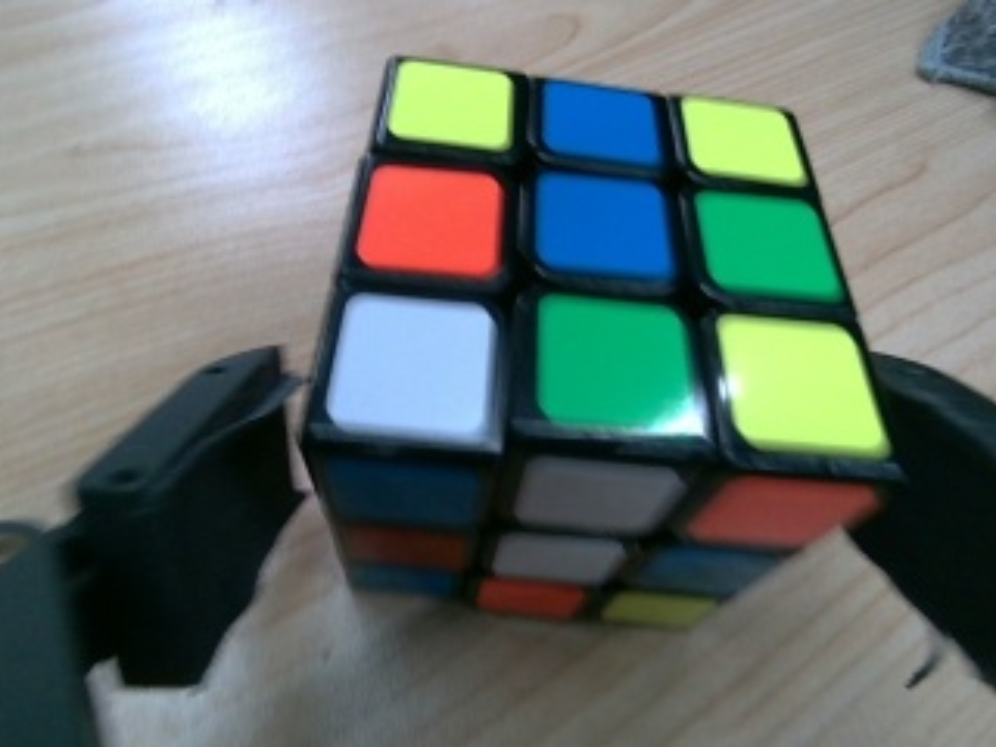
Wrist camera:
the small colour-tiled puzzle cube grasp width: 51 millimeters
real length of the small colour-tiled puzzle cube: 74 millimeters
